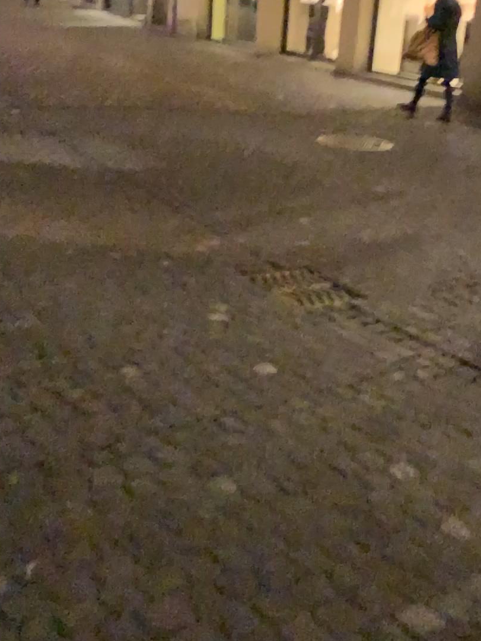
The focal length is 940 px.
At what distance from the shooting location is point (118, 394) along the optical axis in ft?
10.1

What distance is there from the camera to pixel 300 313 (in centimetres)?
400

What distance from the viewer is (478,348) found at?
3.72m

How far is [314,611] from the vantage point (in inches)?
80.5

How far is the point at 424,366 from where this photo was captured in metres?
3.51

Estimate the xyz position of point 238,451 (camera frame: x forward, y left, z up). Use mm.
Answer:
(2751, 5, -380)

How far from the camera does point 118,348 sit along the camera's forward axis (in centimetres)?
344

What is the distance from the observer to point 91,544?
7.38 ft

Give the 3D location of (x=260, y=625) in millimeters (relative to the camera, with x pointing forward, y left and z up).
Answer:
(1993, -43, -636)

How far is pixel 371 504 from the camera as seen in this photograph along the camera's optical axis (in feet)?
8.22

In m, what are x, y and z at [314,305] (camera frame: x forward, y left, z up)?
(4.12, -0.32, 0.07)

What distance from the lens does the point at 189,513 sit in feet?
7.88
